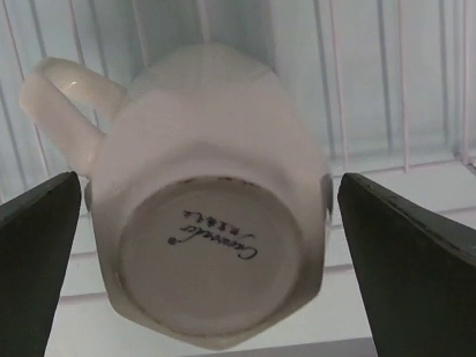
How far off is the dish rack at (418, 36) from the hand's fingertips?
I'd put it at 140 mm.
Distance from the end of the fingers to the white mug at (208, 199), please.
Roughly 43 mm.
